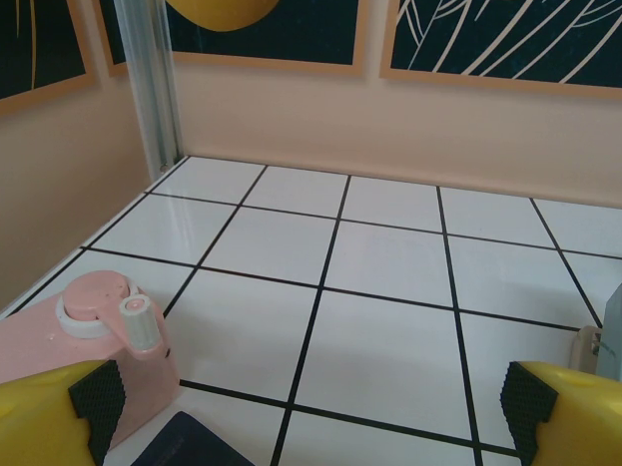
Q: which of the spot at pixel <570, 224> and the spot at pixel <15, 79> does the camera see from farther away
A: The spot at pixel <570, 224>.
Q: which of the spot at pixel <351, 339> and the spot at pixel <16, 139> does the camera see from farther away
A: The spot at pixel <16, 139>.
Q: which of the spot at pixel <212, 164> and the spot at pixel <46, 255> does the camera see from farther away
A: The spot at pixel <212, 164>.
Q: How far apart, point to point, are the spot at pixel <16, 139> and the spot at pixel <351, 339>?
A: Around 30.6 cm.
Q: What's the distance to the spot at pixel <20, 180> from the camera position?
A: Around 31.8 cm.
